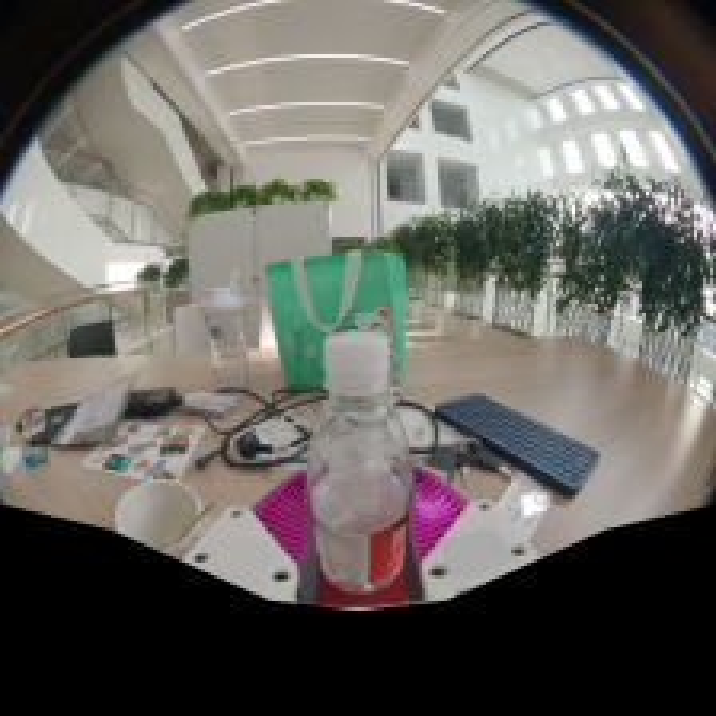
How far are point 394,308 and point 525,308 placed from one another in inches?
101.71

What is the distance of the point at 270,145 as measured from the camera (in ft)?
18.433

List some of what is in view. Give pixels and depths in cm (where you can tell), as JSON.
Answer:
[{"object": "clear plastic cup", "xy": [225, 324]}, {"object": "flat dark keyboard", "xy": [516, 439], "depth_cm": 32.5}, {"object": "clear plastic water bottle", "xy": [359, 474]}, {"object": "broad wooden table", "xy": [608, 391]}, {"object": "green bag", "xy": [334, 302], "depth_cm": 48.8}]

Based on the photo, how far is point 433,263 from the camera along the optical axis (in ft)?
12.349

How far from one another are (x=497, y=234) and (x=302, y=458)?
3.064 metres

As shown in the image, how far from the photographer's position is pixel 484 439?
1.108 feet

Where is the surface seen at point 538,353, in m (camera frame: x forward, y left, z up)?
(0.776, -0.583, 0.011)

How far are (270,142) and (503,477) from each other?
834.7 cm

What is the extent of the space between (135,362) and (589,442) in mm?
1166

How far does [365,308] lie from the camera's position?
49.1 cm

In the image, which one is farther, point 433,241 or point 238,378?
point 433,241

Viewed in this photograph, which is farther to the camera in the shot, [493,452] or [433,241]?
[433,241]

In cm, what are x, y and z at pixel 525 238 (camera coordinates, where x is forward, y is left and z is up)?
(217.0, -160.7, 114.5)

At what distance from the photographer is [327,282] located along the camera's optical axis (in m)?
0.483

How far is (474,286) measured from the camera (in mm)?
3136

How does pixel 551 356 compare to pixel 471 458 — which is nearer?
pixel 471 458

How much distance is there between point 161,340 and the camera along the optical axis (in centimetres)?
287.9

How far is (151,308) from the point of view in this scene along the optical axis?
8.693 ft
